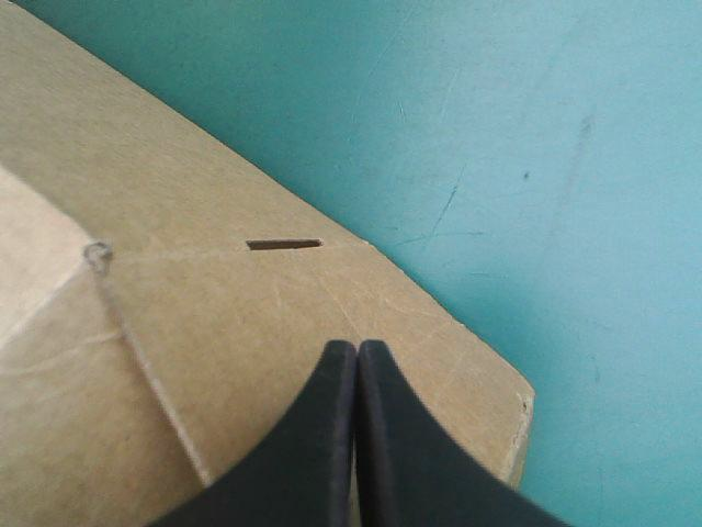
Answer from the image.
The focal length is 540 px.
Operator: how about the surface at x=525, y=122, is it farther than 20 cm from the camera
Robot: Yes
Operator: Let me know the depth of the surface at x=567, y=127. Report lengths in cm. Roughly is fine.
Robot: 27 cm
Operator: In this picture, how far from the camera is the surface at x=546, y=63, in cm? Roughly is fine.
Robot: 28 cm
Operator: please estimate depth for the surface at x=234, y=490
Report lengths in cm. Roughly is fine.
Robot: 7 cm
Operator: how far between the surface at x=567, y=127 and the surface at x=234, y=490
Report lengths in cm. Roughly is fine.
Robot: 26 cm
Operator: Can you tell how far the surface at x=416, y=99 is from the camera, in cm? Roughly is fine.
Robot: 29 cm
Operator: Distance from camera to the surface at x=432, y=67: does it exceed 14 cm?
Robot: Yes
